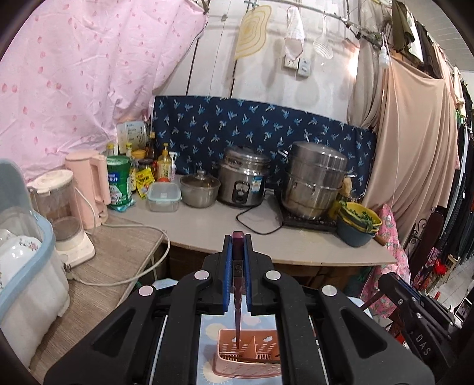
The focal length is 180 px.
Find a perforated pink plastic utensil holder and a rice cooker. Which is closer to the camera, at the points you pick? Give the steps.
Perforated pink plastic utensil holder: at (264, 346), depth ≈ 26.0 cm
Rice cooker: at (244, 167), depth ≈ 80.9 cm
Depths: 26.0 < 80.9
Closer: perforated pink plastic utensil holder
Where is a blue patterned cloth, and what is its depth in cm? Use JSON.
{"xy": [198, 127], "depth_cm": 102.2}
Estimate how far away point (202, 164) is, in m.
1.133
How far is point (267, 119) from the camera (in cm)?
96.8
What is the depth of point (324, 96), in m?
0.999
